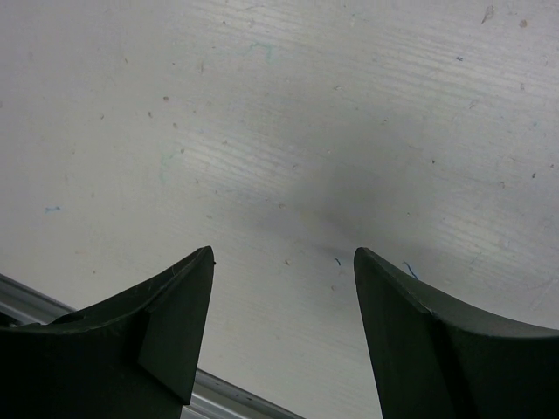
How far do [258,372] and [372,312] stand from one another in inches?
6.24

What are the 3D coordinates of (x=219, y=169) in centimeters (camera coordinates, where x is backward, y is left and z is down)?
(-20.8, 4.0, -2.7)

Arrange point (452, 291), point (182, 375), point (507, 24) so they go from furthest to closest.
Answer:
point (452, 291)
point (507, 24)
point (182, 375)

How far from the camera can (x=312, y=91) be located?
18.0 cm

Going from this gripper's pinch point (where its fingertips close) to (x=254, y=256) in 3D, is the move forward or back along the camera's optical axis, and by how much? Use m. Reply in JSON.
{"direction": "forward", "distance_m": 0.069}

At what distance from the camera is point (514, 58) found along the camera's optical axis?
15.2cm

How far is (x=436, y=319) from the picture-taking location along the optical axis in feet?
0.241

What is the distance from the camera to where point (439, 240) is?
18.5 cm

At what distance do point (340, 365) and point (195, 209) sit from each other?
0.140 m

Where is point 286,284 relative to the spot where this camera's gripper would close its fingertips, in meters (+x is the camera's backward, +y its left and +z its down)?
(-0.069, -0.001, 0.026)

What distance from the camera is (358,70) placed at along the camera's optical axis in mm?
171

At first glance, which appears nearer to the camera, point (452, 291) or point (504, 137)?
point (504, 137)

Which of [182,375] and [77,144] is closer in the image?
[182,375]

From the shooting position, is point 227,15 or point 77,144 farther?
point 77,144

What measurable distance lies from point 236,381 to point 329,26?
24.2cm

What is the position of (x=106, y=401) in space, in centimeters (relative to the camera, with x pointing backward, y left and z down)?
(-6.6, 3.5, 3.6)

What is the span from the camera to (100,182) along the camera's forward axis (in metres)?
0.235

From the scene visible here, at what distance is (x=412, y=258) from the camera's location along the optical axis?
0.629 feet

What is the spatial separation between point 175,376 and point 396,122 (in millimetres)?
148

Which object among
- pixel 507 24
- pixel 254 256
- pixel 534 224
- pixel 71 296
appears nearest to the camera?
pixel 507 24

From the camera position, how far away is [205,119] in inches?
7.90

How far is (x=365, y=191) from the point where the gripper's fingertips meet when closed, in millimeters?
66

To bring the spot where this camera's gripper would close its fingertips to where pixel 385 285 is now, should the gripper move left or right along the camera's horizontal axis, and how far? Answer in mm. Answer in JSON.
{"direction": "right", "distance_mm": 32}

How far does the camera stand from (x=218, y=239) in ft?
0.729

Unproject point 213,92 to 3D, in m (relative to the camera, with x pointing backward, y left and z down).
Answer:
(-0.194, 0.041, -0.069)

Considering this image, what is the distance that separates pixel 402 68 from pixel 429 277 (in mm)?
112

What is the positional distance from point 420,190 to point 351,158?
0.131ft
